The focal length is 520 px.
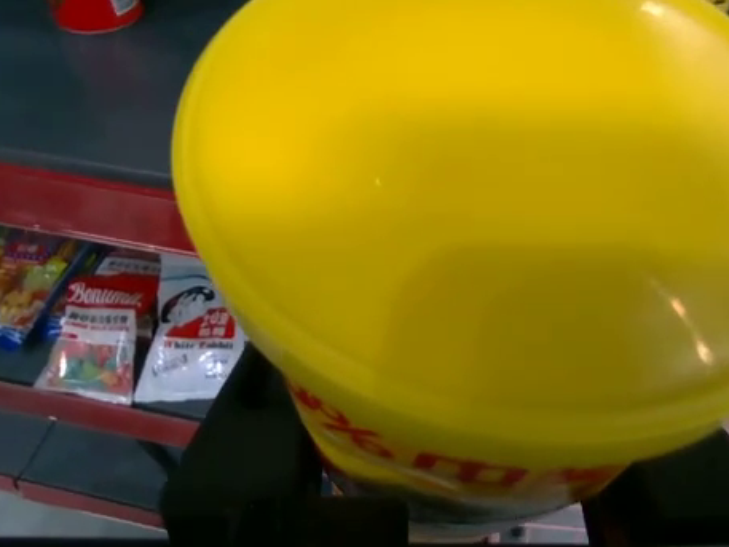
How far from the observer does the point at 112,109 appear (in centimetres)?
35.5

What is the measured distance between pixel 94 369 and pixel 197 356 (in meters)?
0.129

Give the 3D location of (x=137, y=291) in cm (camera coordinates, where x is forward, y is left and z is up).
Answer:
(70.5, 29.8, -2.4)

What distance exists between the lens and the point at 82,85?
0.372m

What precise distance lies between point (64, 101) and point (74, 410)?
0.456m

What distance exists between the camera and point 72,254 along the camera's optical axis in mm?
760

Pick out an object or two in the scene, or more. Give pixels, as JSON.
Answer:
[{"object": "broad yellow plastic lid", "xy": [508, 208]}]

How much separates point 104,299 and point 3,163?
1.321 feet

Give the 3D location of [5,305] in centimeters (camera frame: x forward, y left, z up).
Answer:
(71.2, 47.0, -4.2)

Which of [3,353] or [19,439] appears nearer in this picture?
[3,353]

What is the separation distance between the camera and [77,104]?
0.359 meters

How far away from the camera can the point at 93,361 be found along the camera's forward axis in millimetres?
675

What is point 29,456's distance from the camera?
1.022 meters

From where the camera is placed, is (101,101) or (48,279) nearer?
(101,101)

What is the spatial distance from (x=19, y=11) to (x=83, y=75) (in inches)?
4.86

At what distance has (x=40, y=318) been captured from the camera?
0.710 metres

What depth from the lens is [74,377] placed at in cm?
67.2

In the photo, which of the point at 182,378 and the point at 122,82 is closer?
the point at 122,82
